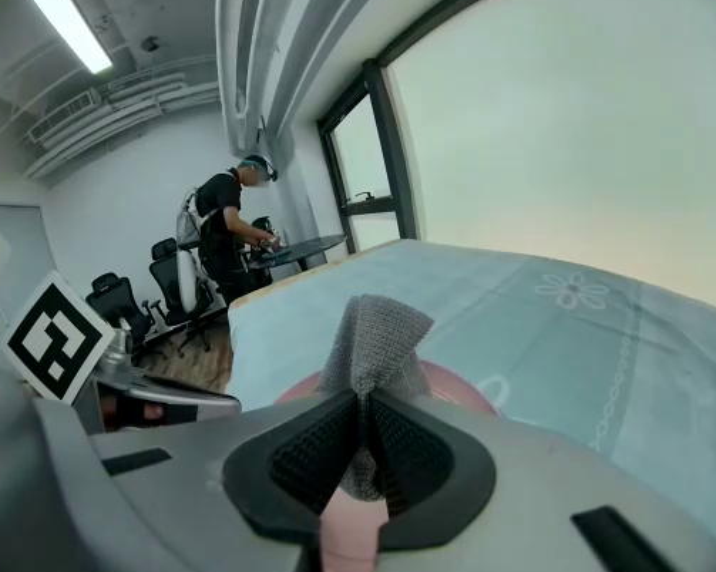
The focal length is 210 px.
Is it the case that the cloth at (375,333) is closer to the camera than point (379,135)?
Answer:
yes
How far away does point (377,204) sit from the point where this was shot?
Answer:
1.566m
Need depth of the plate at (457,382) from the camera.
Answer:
0.209m
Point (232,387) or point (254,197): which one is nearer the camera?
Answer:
point (232,387)
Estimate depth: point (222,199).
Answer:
1.194m
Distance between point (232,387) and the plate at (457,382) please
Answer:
0.335m
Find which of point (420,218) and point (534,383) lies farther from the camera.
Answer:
point (420,218)
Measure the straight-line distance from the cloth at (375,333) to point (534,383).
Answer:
0.233m
